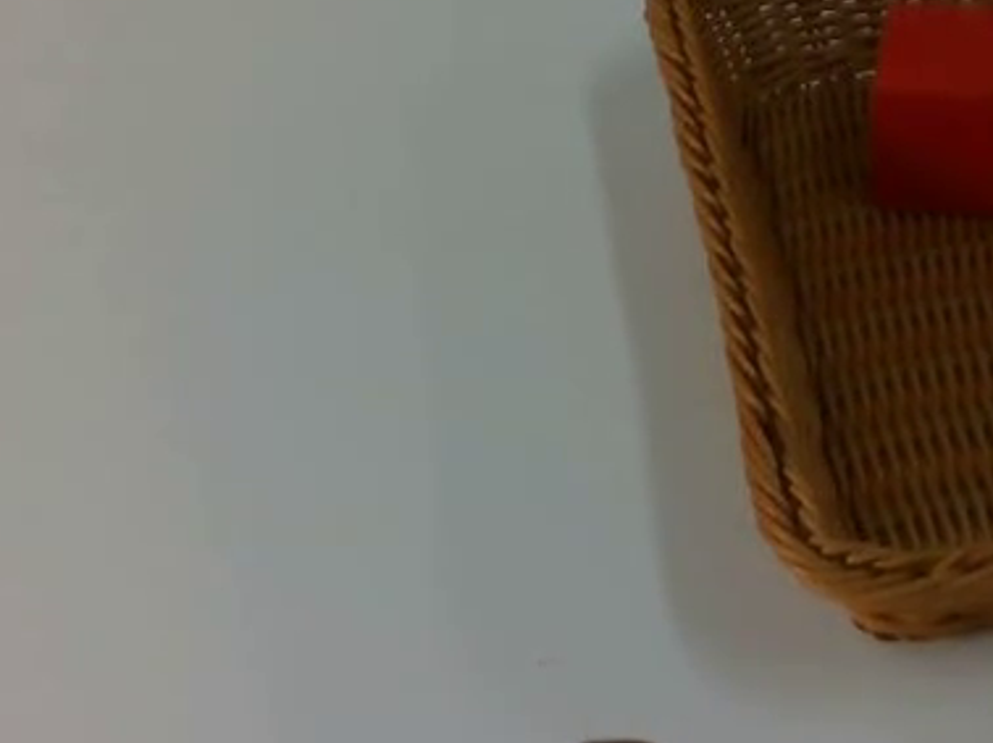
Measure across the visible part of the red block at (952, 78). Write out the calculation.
Actual size ≈ 6.9 cm
Endpoints: (945, 212), (957, 2)
Size in pixels = √((957 − 945)² + (212 − 2)²) = 210 px
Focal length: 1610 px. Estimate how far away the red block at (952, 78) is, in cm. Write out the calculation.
Depth = focal length × actual size ÷ size in pixels = 1610 × 6.9 ÷ 210 = 52.9 cm
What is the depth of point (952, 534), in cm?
46.5
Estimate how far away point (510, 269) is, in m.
0.571
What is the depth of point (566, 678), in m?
0.461
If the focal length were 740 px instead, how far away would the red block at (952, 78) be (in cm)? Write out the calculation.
Depth = focal length × actual size ÷ size in pixels = 740 × 6.9 ÷ 210 = 24.3 cm
